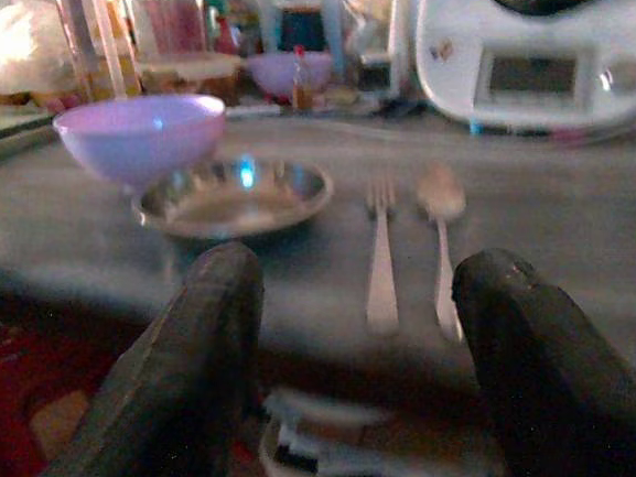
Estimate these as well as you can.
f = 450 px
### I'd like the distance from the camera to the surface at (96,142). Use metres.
0.341

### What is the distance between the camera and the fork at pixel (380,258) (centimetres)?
27.9

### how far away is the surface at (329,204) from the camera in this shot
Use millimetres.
353

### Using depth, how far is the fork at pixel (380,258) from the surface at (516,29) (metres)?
0.403

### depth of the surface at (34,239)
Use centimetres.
32.8

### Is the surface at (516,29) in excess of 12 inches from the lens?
Yes

